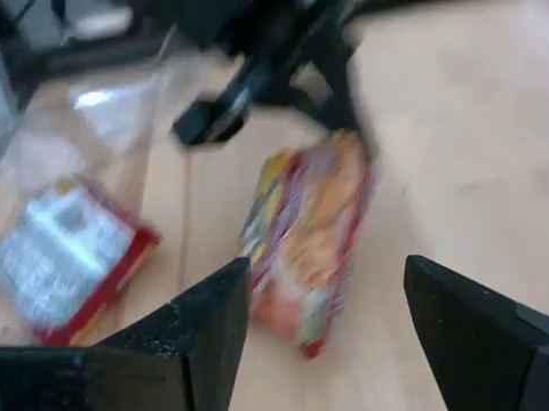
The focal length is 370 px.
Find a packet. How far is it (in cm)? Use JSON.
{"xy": [316, 182], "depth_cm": 21.9}
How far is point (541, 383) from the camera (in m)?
0.06
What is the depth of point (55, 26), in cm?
54.5
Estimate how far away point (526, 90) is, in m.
0.36
